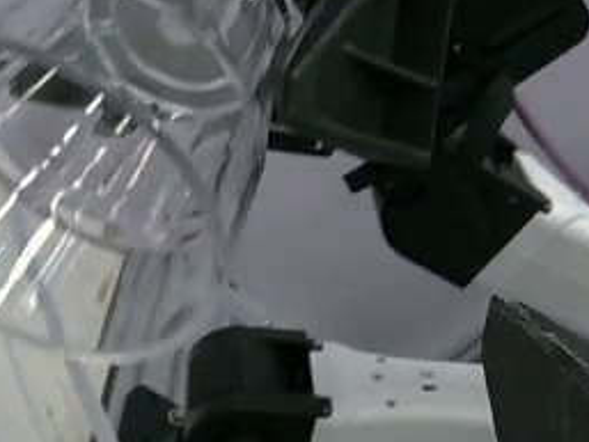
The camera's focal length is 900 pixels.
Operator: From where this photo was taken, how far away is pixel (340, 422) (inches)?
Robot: 18.4
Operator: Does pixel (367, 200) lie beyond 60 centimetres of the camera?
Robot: Yes.
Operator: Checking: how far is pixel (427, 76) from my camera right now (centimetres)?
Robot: 26.3
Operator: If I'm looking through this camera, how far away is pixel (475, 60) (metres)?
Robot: 0.361
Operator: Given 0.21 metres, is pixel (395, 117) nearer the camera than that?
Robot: No.
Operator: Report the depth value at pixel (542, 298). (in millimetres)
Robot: 426
